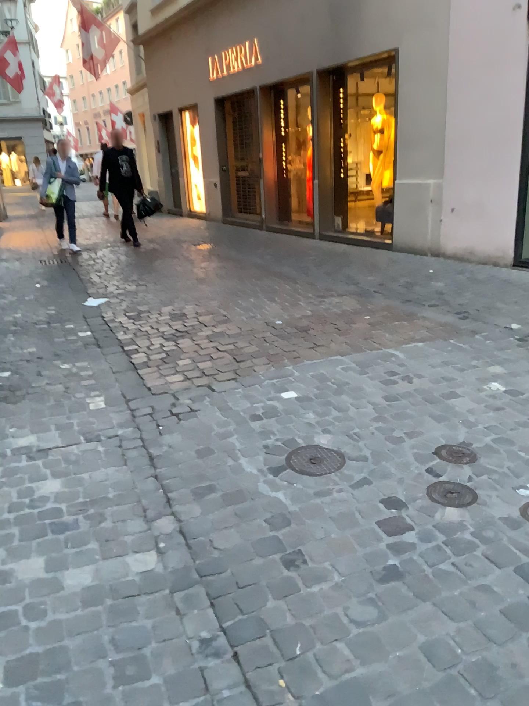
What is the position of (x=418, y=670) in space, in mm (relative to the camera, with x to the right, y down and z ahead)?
(393, 820, 1483)

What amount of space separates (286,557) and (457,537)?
566mm

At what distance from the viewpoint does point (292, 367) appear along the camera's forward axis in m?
3.59

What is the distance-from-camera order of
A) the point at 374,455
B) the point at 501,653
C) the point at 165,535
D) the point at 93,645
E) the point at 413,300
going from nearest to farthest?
the point at 501,653 < the point at 93,645 < the point at 165,535 < the point at 374,455 < the point at 413,300

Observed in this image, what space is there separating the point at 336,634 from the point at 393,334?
2.75m

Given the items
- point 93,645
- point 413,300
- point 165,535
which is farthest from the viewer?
point 413,300

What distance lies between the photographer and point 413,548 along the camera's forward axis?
6.22 feet

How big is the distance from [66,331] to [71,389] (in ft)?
4.51

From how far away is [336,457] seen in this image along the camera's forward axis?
2.50 m

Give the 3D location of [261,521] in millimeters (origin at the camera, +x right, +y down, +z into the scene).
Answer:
(-6, 632, 2109)

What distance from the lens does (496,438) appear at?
2.57 meters

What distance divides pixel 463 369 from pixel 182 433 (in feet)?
5.47

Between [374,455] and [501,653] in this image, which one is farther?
[374,455]

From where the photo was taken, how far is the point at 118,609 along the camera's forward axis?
68.3 inches

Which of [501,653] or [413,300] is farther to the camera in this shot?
[413,300]

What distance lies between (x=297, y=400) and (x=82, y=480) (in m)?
1.18

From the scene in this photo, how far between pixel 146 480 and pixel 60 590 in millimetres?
676

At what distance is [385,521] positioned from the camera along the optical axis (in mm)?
2047

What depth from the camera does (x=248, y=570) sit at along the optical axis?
186cm

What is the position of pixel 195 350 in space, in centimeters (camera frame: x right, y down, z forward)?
(-46, 3, 402)

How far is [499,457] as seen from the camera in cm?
241

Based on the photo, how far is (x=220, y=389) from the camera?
10.9 feet

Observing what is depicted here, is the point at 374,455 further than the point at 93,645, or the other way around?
the point at 374,455
